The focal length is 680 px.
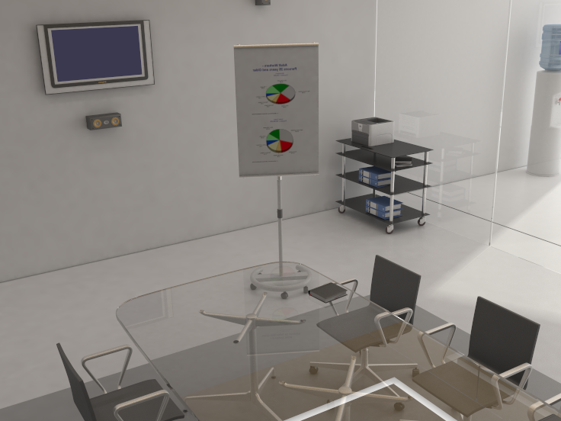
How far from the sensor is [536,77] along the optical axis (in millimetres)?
5953

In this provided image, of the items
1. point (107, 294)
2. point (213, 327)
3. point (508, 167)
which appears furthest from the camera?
point (508, 167)

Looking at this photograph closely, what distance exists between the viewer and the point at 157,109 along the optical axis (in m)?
6.56

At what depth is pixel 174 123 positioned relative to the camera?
669 centimetres

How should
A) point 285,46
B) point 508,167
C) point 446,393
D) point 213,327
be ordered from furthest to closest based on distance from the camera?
1. point 508,167
2. point 285,46
3. point 213,327
4. point 446,393

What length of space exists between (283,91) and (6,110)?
2428 mm

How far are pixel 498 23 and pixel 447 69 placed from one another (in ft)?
2.50

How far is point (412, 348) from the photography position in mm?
3499

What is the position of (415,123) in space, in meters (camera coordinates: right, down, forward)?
(1.48, -0.94, 7.39)

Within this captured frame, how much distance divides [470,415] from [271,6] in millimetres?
5048

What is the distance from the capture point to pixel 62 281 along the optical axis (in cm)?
618

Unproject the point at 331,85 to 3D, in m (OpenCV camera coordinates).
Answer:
(0.57, -1.40, 7.56)

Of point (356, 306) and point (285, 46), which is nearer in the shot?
point (356, 306)

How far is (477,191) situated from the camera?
6.79m

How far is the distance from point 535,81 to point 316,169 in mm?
2139

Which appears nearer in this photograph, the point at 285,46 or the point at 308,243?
the point at 285,46

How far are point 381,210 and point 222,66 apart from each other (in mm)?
2238

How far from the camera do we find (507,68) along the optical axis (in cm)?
621

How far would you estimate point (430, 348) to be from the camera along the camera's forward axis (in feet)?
11.5

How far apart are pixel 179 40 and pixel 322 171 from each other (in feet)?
7.49

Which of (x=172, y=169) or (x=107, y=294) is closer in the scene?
(x=107, y=294)

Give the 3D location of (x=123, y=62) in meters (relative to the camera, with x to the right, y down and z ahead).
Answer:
(-1.44, -1.36, 6.21)

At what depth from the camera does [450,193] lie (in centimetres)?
712
